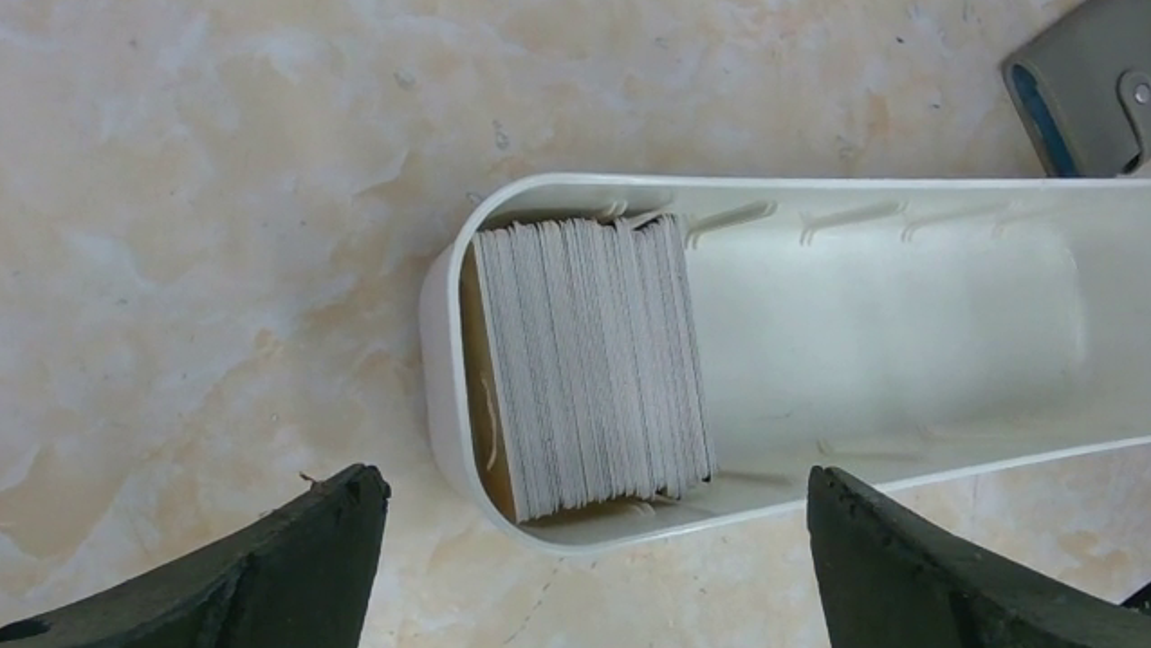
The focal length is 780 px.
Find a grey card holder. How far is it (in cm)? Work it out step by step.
Position in the image: (1104, 85)
Endpoints: (1072, 13), (1145, 160)
Size in pixels = √((1145 − 1072)² + (160 − 13)²) = 164 px
Real size ≈ 8.1 cm
Depth = focal length × real size / size in pixels = 780 × 8.1 / 164 = 38.5 cm
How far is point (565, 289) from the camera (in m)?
0.232
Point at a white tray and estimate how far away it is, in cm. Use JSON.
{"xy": [960, 325], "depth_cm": 36.3}
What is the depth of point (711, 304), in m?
0.314
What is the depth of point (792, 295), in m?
0.329
